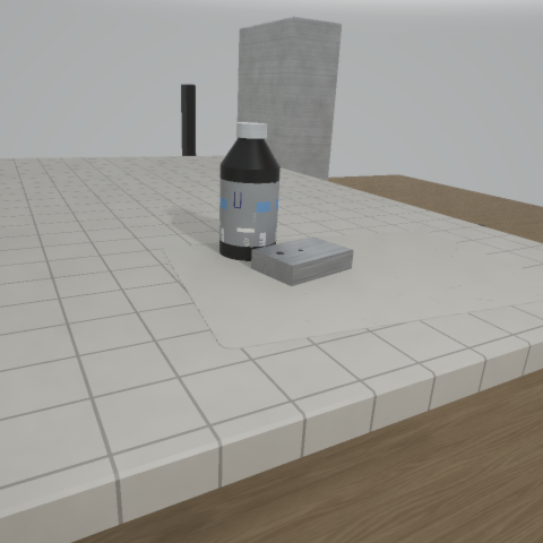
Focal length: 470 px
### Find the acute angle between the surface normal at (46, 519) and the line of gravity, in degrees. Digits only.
90

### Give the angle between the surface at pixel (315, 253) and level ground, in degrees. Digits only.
2

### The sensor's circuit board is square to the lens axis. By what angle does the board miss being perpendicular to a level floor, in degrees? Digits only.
20

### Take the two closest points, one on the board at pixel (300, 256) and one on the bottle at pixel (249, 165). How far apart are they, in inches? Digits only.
0.5

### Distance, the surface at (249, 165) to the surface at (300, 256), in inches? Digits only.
3.9

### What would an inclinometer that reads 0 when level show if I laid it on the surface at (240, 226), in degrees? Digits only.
90

